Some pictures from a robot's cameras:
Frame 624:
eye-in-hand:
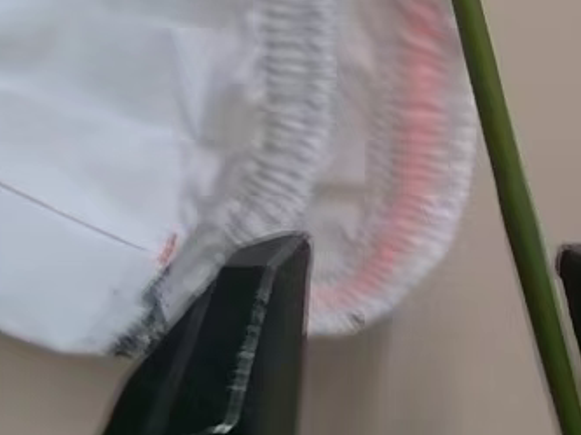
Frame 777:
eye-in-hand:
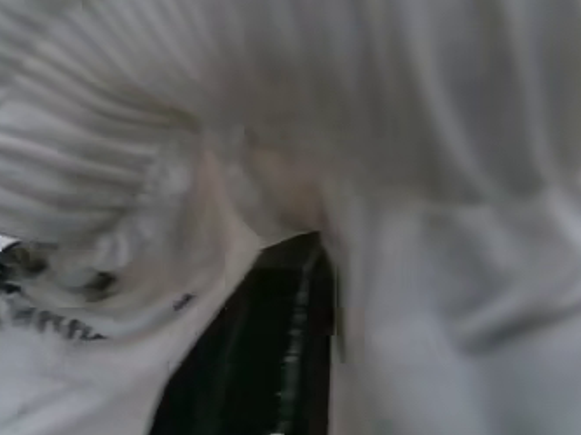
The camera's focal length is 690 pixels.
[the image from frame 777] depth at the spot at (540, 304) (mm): 60
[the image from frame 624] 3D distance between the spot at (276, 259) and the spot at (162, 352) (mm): 18
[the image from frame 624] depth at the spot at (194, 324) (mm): 72
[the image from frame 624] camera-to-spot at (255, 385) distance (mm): 64
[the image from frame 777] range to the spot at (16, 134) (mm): 80
